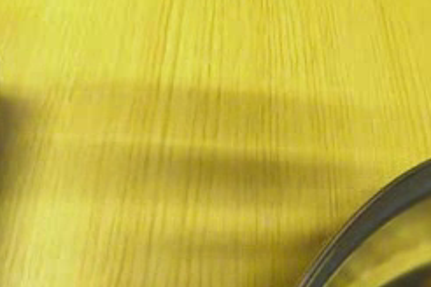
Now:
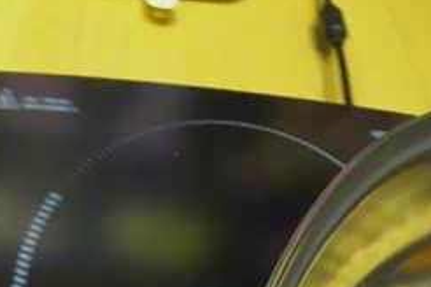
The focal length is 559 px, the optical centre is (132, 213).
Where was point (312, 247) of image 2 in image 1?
moved
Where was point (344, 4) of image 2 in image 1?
out of view
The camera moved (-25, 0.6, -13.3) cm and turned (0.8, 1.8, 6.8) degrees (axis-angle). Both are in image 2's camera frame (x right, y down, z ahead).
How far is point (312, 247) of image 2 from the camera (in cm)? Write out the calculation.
Match in image 1: it moved, so can't triangulate
Estimated depth ≈ 13.3 cm
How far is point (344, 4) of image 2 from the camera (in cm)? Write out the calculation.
Match in image 1: out of view, so can't triangulate
Estimated depth ≈ 42.0 cm
